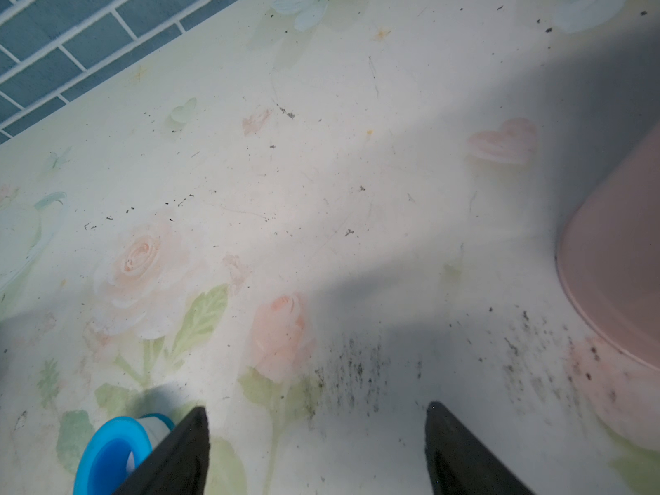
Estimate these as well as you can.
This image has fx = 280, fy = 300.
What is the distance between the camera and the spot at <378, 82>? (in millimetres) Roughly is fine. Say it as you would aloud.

Two hundred thirty-six millimetres.

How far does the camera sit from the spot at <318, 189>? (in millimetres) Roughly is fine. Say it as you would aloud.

Two hundred nine millimetres.

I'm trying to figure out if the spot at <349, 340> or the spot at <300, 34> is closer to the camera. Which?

The spot at <349, 340>.

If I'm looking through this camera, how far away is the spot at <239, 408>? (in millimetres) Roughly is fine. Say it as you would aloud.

One hundred sixty millimetres.

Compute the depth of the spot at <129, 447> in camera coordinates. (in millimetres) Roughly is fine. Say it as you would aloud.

One hundred fifty-one millimetres.

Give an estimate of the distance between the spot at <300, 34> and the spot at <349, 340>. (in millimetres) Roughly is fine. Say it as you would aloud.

Two hundred ninety-three millimetres.

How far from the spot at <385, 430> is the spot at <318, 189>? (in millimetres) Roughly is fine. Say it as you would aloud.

One hundred forty-eight millimetres.

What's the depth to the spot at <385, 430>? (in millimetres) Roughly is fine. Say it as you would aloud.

One hundred thirty-nine millimetres.

